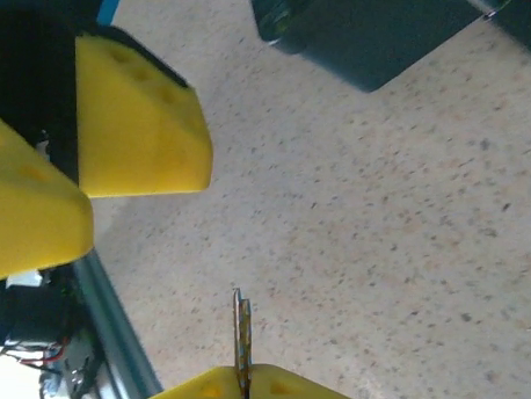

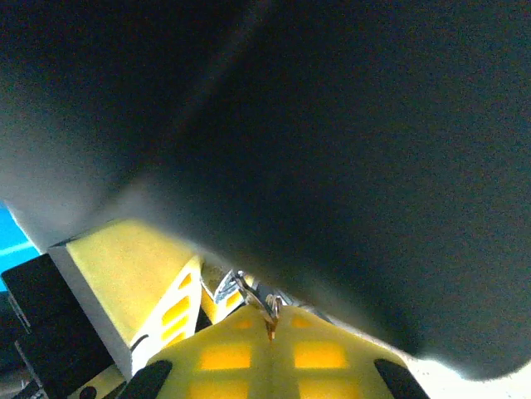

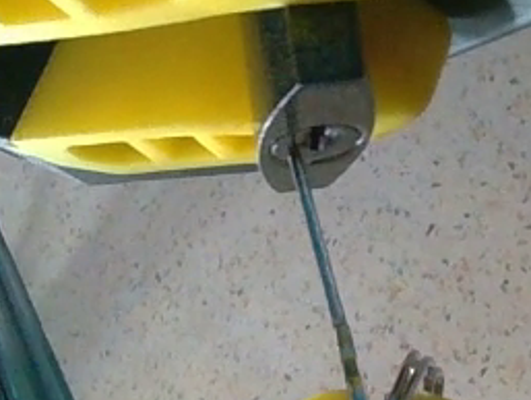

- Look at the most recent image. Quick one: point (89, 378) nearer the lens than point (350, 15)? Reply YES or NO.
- NO
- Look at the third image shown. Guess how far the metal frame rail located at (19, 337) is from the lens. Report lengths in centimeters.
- I'd estimate 50.5 centimeters.
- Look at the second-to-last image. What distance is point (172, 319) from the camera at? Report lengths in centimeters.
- Maybe 9.4 centimeters.
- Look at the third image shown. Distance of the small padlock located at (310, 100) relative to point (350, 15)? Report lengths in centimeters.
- approx 1.0 centimeters
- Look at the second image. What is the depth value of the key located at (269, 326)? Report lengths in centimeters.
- 7.7 centimeters or so.
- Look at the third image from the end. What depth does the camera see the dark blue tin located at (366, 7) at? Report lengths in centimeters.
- 19.6 centimeters, roughly.
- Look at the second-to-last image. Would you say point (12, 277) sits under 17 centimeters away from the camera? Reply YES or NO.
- YES
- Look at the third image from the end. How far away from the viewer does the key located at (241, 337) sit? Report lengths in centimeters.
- Close to 8.6 centimeters.
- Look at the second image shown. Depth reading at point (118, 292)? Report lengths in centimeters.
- I'd estimate 8.5 centimeters.
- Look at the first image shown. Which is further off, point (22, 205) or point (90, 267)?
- The more distant is point (90, 267).
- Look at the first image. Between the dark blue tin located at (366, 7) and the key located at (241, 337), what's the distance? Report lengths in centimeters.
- Looks like 16.0 centimeters.
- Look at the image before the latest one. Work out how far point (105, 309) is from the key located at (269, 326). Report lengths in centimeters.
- ~4.5 centimeters
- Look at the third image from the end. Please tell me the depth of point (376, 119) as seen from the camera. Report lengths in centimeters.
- It's roughly 24.7 centimeters from the lens.
